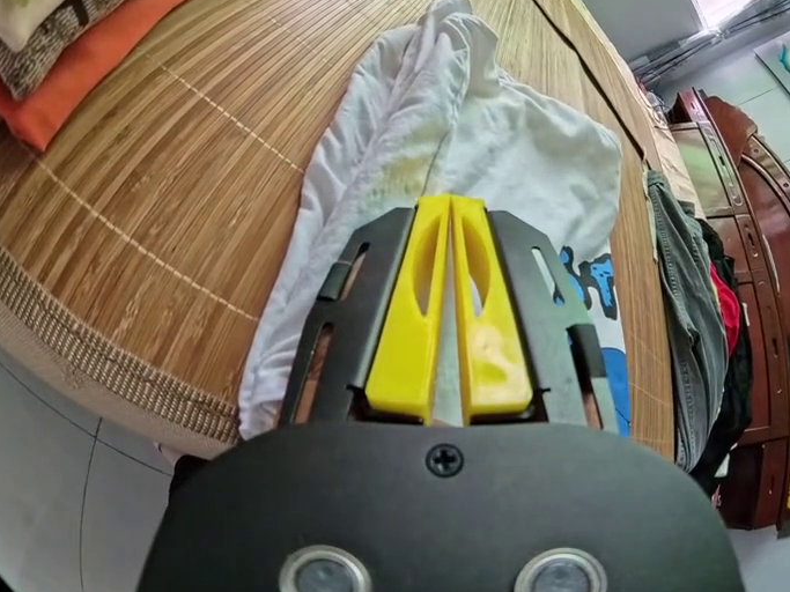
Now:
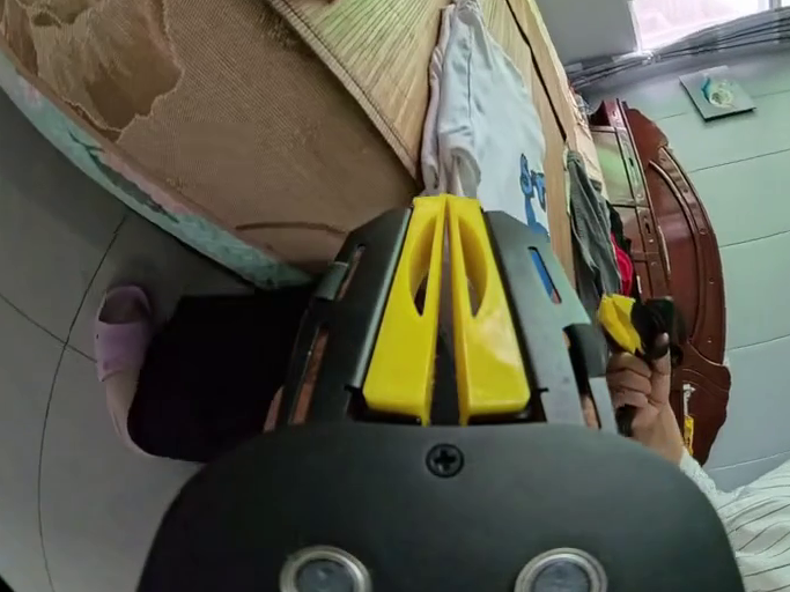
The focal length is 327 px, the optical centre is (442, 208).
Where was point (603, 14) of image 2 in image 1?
out of view
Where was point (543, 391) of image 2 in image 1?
on the gripper
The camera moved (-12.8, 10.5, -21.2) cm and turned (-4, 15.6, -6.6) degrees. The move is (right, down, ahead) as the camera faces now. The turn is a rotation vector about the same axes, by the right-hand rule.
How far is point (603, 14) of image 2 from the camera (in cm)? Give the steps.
Same point in image 1: out of view, so can't triangulate
Depth by eye ≈ 263.5 cm
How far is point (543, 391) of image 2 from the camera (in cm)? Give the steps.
Same point in image 1: it moves with the camera, so can't triangulate
Depth by eye ≈ 6.2 cm
